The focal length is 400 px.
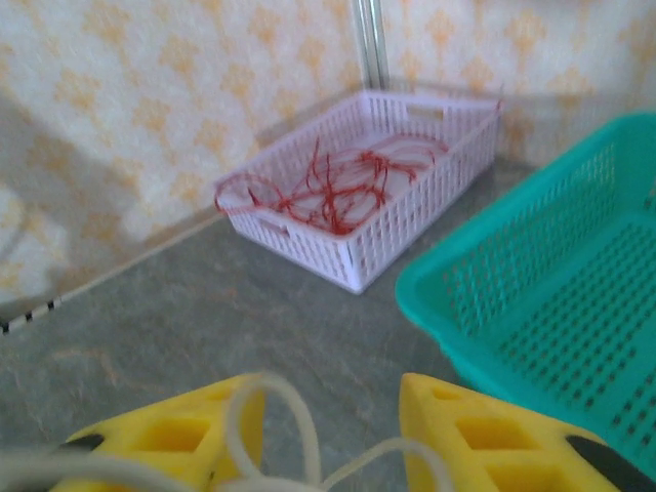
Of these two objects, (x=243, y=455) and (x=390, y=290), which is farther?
(x=390, y=290)

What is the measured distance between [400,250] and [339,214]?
0.395ft

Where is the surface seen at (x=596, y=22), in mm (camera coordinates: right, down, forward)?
(290, -243, 437)

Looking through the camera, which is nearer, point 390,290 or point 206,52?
point 390,290

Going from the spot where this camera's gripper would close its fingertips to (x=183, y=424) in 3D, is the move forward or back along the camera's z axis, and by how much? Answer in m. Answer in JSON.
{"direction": "back", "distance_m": 0.023}

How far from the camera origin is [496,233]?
0.327 meters

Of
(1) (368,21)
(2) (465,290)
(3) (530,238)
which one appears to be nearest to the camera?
(2) (465,290)

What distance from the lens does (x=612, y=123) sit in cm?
39.2

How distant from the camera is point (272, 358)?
0.390 metres

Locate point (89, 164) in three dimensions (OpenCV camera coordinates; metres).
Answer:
(-0.346, -0.111, 0.567)

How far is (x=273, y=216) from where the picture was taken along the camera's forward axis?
43.7cm

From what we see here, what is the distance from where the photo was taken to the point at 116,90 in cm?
54.7

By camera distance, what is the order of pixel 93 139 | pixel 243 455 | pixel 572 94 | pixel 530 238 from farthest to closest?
pixel 93 139, pixel 572 94, pixel 530 238, pixel 243 455

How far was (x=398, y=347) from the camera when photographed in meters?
0.368

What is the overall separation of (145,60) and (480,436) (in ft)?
2.061

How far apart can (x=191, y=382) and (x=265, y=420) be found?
9.5 cm

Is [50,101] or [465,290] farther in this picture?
[50,101]

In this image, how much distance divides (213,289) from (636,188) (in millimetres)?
482

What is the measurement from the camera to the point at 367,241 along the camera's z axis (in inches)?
15.79

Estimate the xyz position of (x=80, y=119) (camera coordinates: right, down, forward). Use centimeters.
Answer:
(-34.1, -16.7, 53.8)

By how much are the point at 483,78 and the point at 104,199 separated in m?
0.593

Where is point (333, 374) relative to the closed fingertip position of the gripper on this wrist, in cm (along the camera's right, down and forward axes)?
(0.1, 8.4, 26.8)

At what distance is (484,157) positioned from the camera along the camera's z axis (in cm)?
54.0

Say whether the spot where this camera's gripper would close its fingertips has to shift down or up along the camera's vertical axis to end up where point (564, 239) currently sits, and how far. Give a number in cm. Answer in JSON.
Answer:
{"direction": "up", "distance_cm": 3.8}

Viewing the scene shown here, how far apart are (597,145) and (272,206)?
1.318 feet

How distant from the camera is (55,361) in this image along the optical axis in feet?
1.478

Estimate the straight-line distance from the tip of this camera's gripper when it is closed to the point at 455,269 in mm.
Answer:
237
